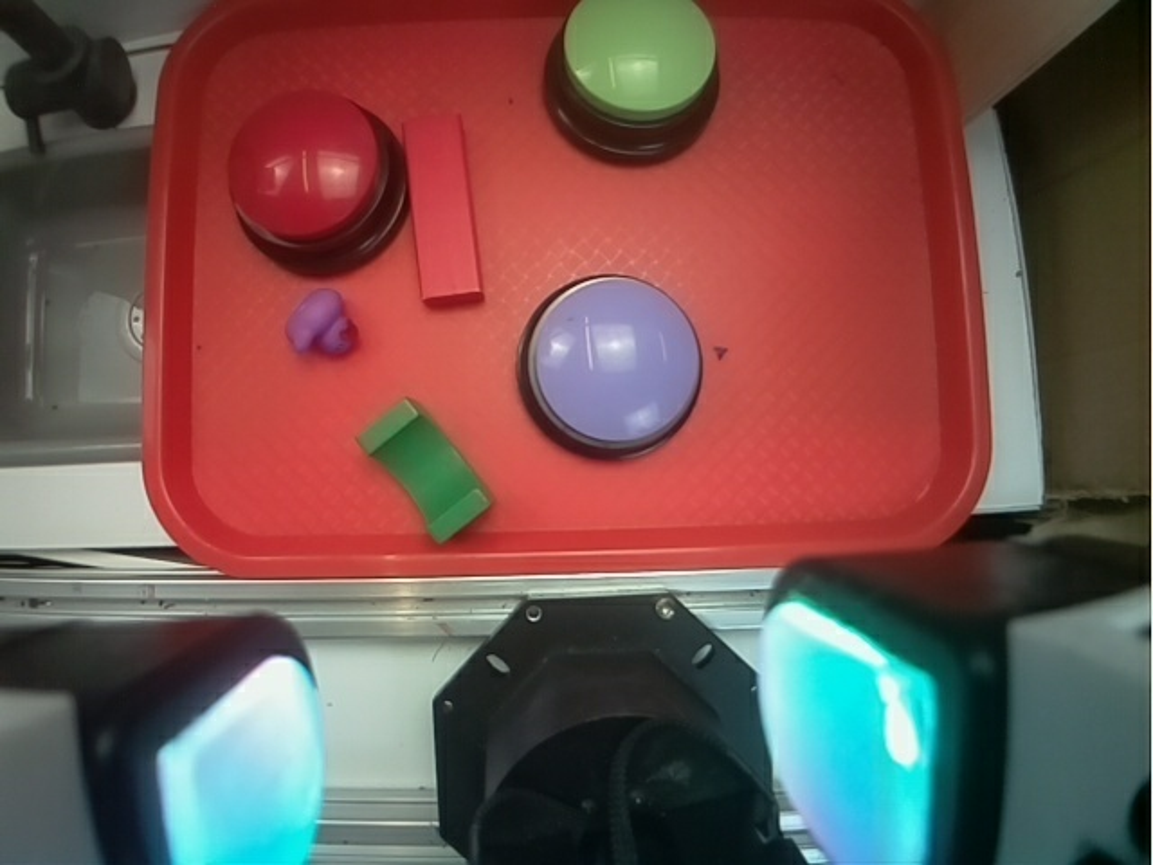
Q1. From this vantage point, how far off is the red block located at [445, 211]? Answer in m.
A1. Approx. 0.284 m

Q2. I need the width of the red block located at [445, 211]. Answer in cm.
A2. Approx. 3.0 cm

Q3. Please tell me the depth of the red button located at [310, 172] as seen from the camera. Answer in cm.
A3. Approx. 26.0 cm

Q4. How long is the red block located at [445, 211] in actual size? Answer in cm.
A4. Approx. 9.3 cm

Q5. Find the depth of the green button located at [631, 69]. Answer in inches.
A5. Approx. 10.5 in

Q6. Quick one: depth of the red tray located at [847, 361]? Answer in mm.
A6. Approx. 297 mm

